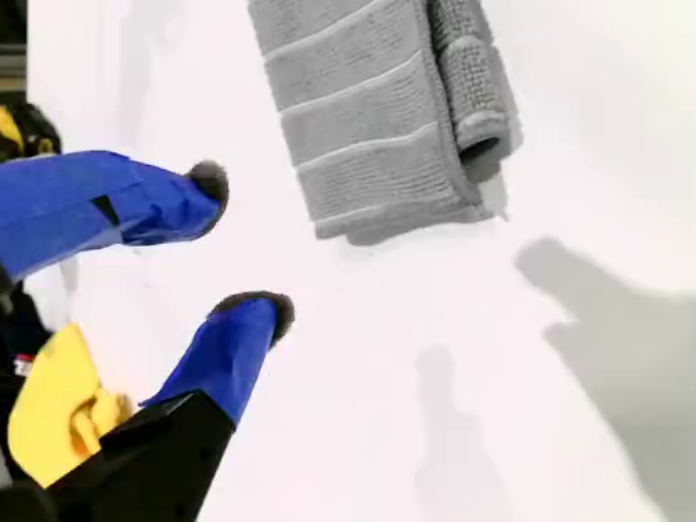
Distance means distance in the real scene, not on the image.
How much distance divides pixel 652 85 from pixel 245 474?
0.358 metres

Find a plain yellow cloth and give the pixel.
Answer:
(64, 403)

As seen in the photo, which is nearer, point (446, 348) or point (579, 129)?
point (579, 129)

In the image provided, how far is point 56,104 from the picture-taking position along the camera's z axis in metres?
0.590

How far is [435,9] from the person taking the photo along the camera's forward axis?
0.211 metres

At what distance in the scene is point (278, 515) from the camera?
1.338 feet

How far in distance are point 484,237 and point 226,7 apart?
0.643 feet

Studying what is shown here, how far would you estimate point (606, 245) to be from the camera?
196 millimetres

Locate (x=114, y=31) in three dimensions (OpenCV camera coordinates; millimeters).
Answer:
(-170, -167, 445)

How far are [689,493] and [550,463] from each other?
0.047 m

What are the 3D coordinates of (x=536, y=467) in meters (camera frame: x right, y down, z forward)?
(0.068, 0.075, 0.235)

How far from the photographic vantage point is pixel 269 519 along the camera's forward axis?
421 millimetres

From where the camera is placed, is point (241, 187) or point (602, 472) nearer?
point (602, 472)

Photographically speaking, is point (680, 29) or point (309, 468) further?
point (309, 468)

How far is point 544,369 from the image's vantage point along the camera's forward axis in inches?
8.77

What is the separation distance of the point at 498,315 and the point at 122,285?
0.410 meters

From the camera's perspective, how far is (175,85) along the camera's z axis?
39.4 centimetres

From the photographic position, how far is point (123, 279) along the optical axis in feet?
1.791
